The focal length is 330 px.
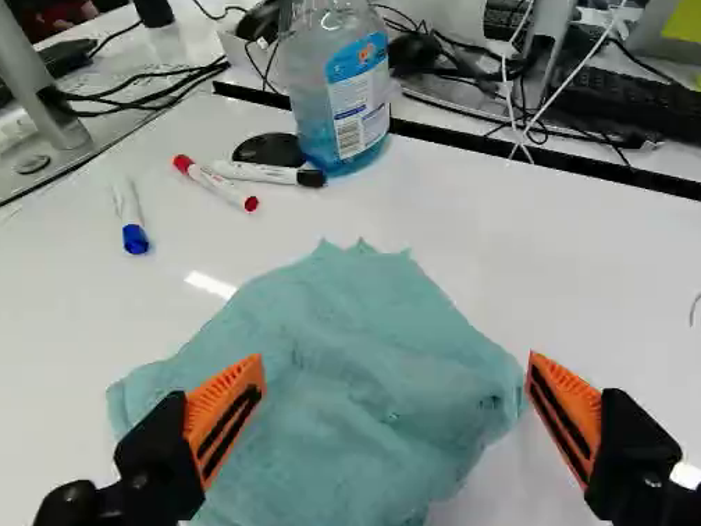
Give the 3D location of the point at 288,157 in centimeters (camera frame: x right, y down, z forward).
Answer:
(-6.7, -11.7, 39.3)

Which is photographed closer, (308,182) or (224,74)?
(308,182)

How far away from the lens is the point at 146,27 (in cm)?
86.0

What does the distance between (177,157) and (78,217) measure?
4.30 inches

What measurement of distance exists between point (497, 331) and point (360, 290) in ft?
0.358

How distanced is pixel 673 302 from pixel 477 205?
0.613ft

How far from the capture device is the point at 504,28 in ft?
1.874

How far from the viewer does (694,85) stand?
454 millimetres

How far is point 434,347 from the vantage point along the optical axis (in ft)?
0.725

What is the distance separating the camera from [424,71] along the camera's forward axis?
48.0 centimetres

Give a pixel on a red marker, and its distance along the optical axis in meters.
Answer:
(216, 185), 0.359 meters

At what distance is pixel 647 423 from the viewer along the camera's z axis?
0.096 m

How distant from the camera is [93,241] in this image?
334mm

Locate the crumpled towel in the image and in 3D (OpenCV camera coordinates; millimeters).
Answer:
[351, 401], at (1, 78, 183)

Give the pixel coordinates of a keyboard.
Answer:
(691, 120)

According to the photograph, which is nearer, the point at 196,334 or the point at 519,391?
the point at 519,391

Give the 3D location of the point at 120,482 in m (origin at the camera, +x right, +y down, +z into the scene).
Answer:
(-0.071, 0.068, 0.105)

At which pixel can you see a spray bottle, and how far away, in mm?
[340, 67], 302 mm

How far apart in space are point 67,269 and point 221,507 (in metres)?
0.254

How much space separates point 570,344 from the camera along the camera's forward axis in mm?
224

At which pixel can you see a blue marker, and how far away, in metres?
[132, 217], 0.339 metres

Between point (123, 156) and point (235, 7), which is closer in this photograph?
point (123, 156)

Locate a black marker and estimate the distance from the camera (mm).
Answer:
(269, 173), 366 mm
